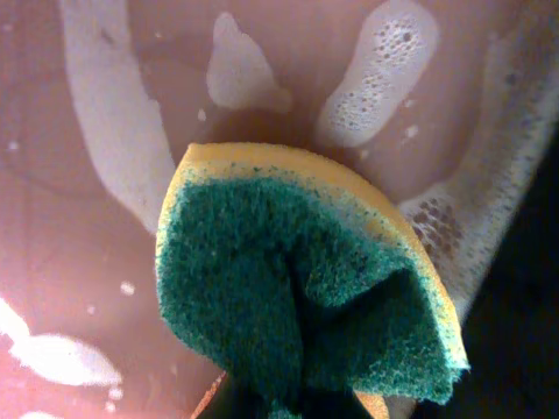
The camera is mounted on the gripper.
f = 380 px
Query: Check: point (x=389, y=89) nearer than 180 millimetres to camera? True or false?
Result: true
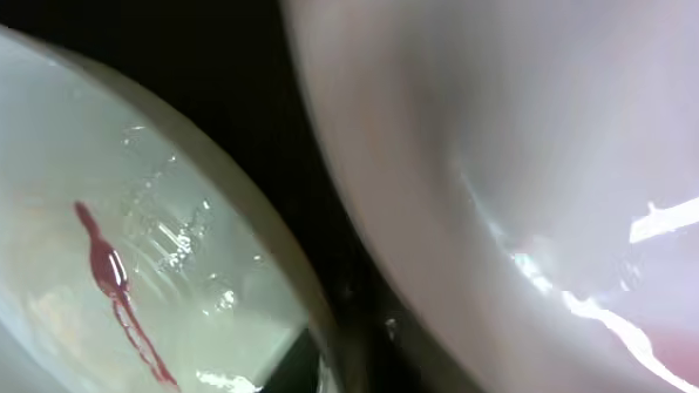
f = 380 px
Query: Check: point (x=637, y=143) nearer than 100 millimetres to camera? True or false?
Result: true
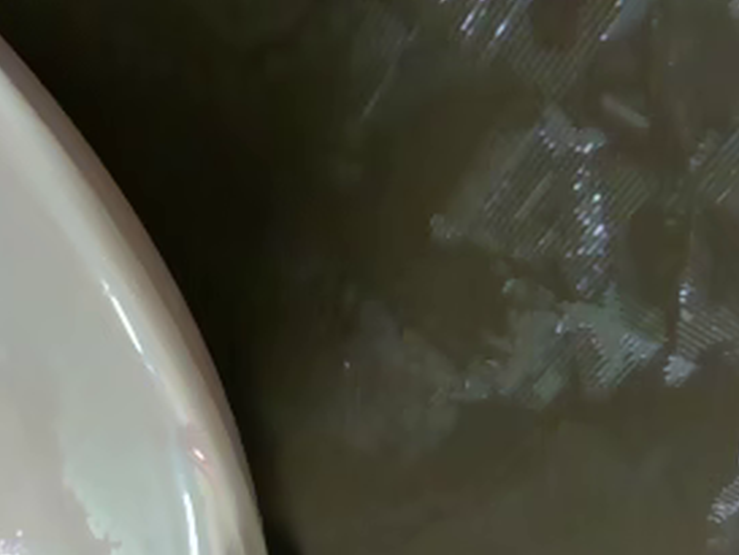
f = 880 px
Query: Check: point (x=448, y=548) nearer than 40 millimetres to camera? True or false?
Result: false
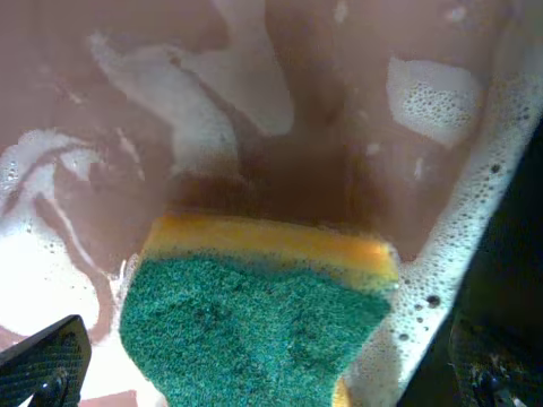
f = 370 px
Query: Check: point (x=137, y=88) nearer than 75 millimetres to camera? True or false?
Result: false
